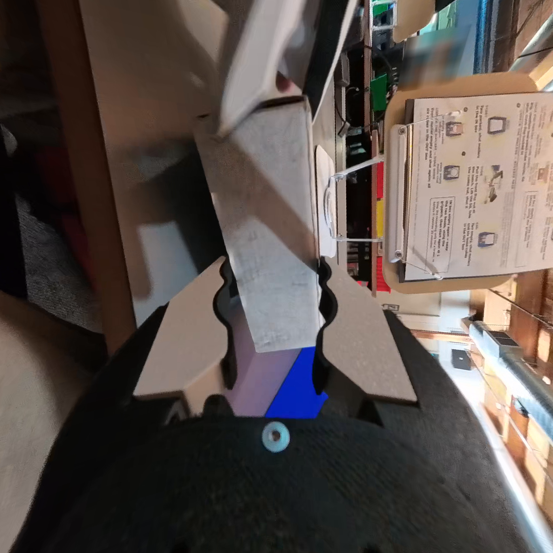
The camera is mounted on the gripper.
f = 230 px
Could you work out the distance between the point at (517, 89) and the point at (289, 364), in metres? about 0.542 metres
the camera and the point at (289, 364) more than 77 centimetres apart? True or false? false
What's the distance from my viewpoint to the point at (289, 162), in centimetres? about 11.4 centimetres
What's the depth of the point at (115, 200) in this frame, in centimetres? about 11.4 centimetres
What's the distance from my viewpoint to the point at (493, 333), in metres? about 4.396 metres
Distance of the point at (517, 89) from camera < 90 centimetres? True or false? true
